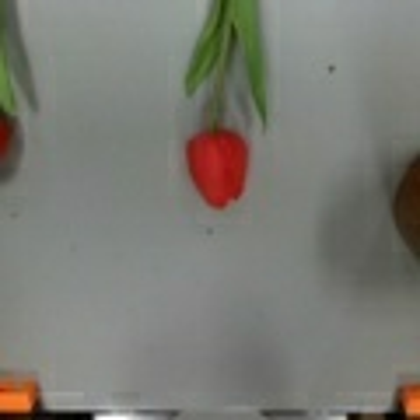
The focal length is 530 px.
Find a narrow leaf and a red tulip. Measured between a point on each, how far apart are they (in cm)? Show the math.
Narrow leaf: at (246, 22), depth ≈ 27.0 cm
Red tulip: at (218, 159), depth ≈ 28.9 cm
Gap across the image ≈ 6.8 cm
Depth gap = 28.9 - 27.0 = 1.9 cm
Total distance = sqrt(gap across the image^2 + depth gap^2) = sqrt(6.8^2 + 1.9^2) = 7.1 cm
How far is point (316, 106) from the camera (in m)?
0.31
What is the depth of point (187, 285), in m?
0.35
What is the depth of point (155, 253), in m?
0.34
